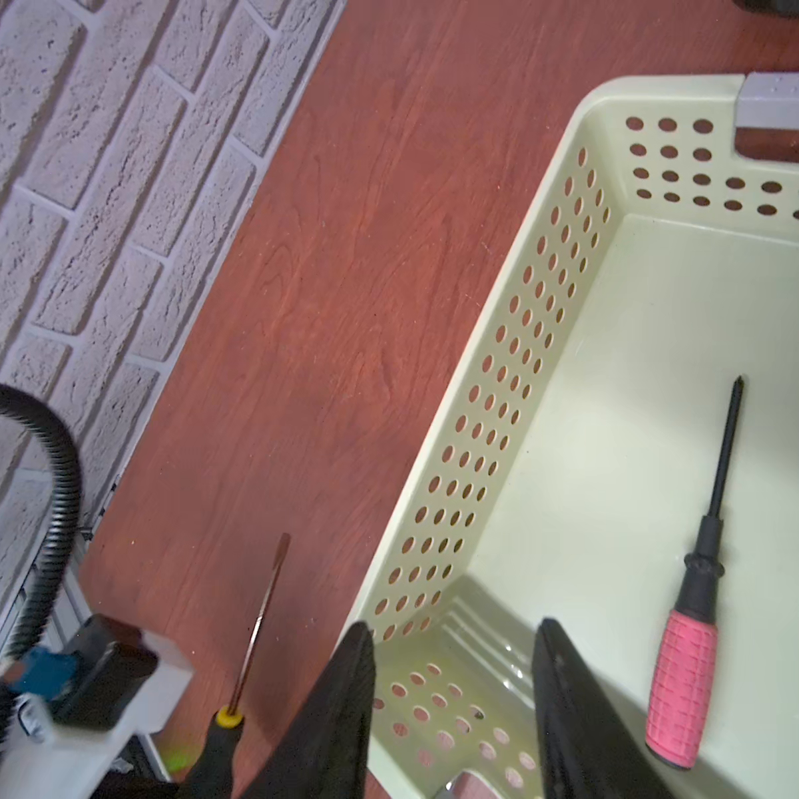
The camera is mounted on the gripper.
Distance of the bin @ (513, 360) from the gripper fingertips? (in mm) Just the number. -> 153
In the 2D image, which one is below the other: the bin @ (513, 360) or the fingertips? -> the fingertips
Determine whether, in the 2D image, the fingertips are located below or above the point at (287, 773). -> above
